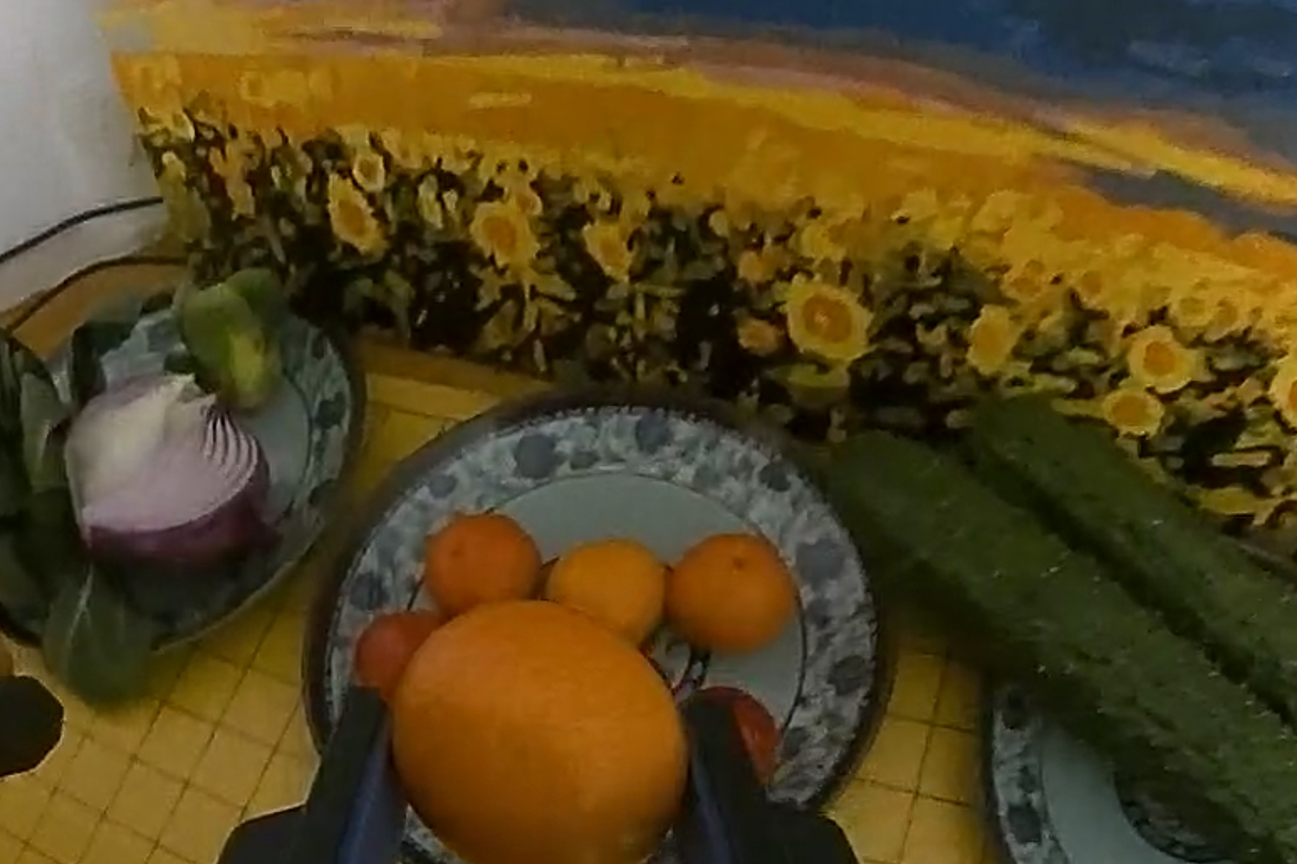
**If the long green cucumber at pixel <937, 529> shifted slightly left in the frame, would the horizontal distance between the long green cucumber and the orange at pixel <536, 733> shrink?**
Yes.

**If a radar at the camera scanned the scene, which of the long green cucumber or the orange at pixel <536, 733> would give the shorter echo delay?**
The orange.

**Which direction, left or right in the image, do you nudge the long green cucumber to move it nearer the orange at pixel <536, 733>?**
Left.

